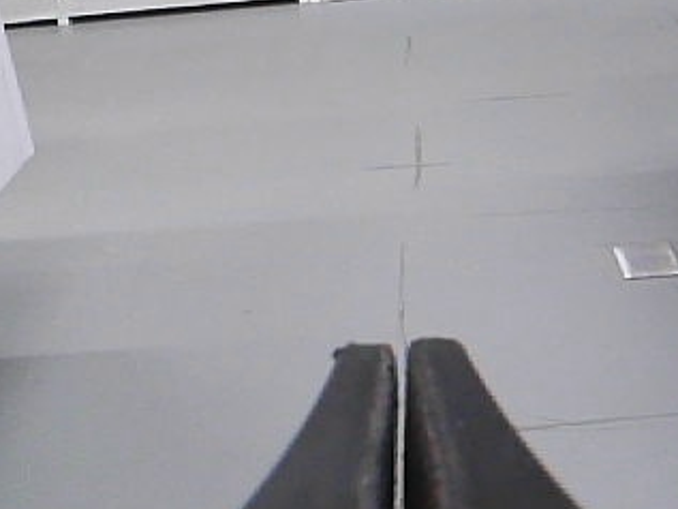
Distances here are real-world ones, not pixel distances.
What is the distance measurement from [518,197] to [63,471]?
3.707 ft

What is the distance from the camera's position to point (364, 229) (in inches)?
89.18

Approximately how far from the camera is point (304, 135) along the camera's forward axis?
9.099ft

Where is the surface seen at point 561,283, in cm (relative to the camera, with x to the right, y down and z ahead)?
(41.6, 5.5, 198.6)

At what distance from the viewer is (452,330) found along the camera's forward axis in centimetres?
189.5

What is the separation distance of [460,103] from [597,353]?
123.4cm

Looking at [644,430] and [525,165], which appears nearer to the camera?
[644,430]

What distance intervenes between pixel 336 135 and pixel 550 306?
3.276ft

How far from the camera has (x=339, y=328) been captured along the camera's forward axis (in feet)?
6.377

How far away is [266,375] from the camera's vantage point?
72.54 inches

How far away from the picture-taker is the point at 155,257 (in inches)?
89.12

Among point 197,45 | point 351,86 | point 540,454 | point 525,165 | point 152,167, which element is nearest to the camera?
point 540,454

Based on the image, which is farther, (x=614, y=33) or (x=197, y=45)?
(x=197, y=45)

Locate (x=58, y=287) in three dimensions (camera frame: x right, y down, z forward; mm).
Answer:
(-567, 64, 2199)

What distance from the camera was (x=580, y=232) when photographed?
7.076 ft

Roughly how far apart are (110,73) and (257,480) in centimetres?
213.3

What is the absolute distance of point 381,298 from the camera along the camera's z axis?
2015 mm

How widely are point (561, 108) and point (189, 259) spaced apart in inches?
43.70

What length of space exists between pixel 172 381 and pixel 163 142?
1.137m

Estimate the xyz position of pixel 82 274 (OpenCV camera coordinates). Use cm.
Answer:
(-52.9, 3.9, 223.4)

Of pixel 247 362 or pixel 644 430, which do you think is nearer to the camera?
pixel 644 430

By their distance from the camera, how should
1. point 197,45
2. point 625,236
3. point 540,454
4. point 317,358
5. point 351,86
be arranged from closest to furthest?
point 540,454 < point 317,358 < point 625,236 < point 351,86 < point 197,45

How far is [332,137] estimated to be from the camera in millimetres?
2752
